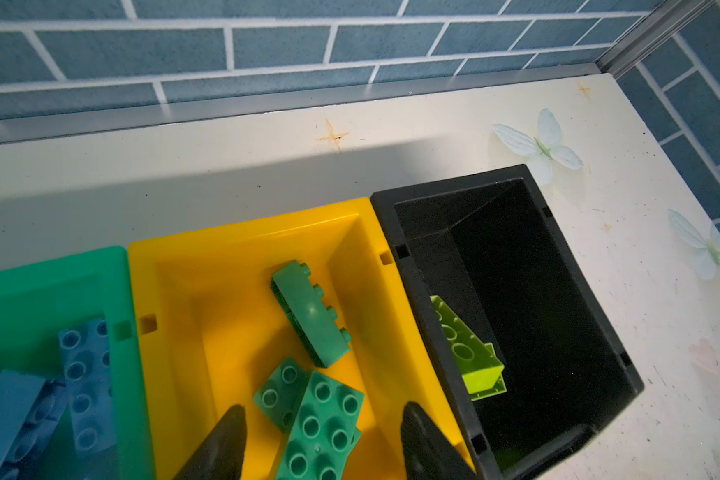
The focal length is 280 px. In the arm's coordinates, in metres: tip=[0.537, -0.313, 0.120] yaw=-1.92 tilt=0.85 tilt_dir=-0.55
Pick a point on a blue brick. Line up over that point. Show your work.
Blue brick: at (90, 54)
Where the gripper would land: (293, 398)
Error right in the image ≈ -0.151 m
Error up in the image ≈ 0.214 m
Image right, in the arm's axes = (cos(yaw), sin(yaw)) = (cos(-1.92), sin(-1.92)) = (-0.342, -0.940)
Image up, in the arm's axes = (-sin(yaw), cos(yaw)) = (0.940, -0.342)
Move = error right · image right + error up · image up = -0.151 · (-0.342, -0.940) + 0.214 · (0.940, -0.342) = (0.253, 0.069) m
Target = tip + move = (0.537, -0.313) + (0.253, 0.069) = (0.790, -0.244) m
Length of the move = √(0.253² + 0.069²) = 0.262 m
Lined up already (within 0.02 m)? 0.262 ≥ 0.02, so no
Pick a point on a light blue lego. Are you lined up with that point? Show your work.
Light blue lego: at (82, 340)
Where the gripper would land: (293, 398)
Error right in the image ≈ -0.114 m
Error up in the image ≈ 0.029 m
Image right, in the arm's axes = (cos(yaw), sin(yaw)) = (cos(-1.92), sin(-1.92)) = (-0.342, -0.940)
Image up, in the arm's axes = (-sin(yaw), cos(yaw)) = (0.940, -0.342)
Move = error right · image right + error up · image up = -0.114 · (-0.342, -0.940) + 0.029 · (0.940, -0.342) = (0.066, 0.097) m
Target = tip + move = (0.537, -0.313) + (0.066, 0.097) = (0.603, -0.216) m
Length of the move = √(0.066² + 0.097²) = 0.117 m
Lined up (within 0.02 m)? 0.117 ≥ 0.02, so no
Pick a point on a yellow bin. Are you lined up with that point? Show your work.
Yellow bin: at (216, 333)
Where the gripper would land: (293, 398)
Error right in the image ≈ -0.048 m
Error up in the image ≈ 0.035 m
Image right, in the arm's axes = (cos(yaw), sin(yaw)) = (cos(-1.92), sin(-1.92)) = (-0.342, -0.940)
Image up, in the arm's axes = (-sin(yaw), cos(yaw)) = (0.940, -0.342)
Move = error right · image right + error up · image up = -0.048 · (-0.342, -0.940) + 0.035 · (0.940, -0.342) = (0.049, 0.033) m
Target = tip + move = (0.537, -0.313) + (0.049, 0.033) = (0.586, -0.280) m
Length of the move = √(0.049² + 0.033²) = 0.059 m
Lined up (within 0.02 m)? 0.059 ≥ 0.02, so no
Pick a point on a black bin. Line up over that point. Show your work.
Black bin: at (476, 240)
Where the gripper would land: (293, 398)
Error right in the image ≈ 0.150 m
Error up in the image ≈ 0.105 m
Image right, in the arm's axes = (cos(yaw), sin(yaw)) = (cos(-1.92), sin(-1.92)) = (-0.342, -0.940)
Image up, in the arm's axes = (-sin(yaw), cos(yaw)) = (0.940, -0.342)
Move = error right · image right + error up · image up = 0.150 · (-0.342, -0.940) + 0.105 · (0.940, -0.342) = (0.047, -0.177) m
Target = tip + move = (0.537, -0.313) + (0.047, -0.177) = (0.584, -0.490) m
Length of the move = √(0.047² + (-0.177)²) = 0.183 m
Lined up already (within 0.02 m)? 0.183 ≥ 0.02, so no
